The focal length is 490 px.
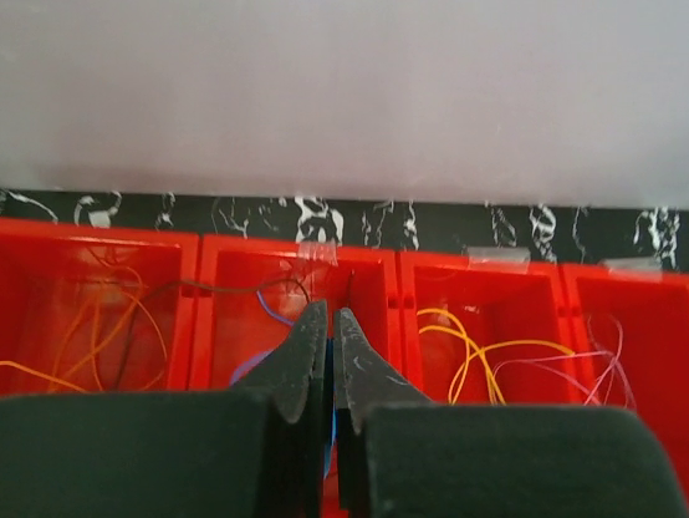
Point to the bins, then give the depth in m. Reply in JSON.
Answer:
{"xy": [203, 252], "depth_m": 0.277}

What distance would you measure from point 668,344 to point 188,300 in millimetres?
355

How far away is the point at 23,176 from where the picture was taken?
32.4 centimetres

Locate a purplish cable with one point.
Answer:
[615,361]

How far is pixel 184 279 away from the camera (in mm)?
269

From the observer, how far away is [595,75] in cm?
28.0

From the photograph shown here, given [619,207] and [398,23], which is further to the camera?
[619,207]

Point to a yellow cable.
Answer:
(473, 345)

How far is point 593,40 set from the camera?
0.829 feet

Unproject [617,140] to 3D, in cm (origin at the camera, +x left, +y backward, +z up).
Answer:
(-20.0, -35.4, 8.7)

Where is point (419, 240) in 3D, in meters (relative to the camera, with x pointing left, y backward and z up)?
(-0.063, -0.408, 0.015)

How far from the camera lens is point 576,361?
0.315 meters

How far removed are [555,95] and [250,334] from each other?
25.3 centimetres

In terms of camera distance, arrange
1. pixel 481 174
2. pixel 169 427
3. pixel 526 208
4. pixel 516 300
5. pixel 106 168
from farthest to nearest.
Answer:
pixel 526 208
pixel 481 174
pixel 516 300
pixel 106 168
pixel 169 427

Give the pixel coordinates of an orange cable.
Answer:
(95, 326)

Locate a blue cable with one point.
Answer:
(266, 306)

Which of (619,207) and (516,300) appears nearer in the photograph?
(516,300)

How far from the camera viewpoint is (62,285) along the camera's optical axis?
0.321 meters

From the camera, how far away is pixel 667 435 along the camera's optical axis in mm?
33

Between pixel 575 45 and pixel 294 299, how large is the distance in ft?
0.779

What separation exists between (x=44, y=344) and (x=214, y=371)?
10.9 centimetres

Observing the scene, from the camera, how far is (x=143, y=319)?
0.327 m
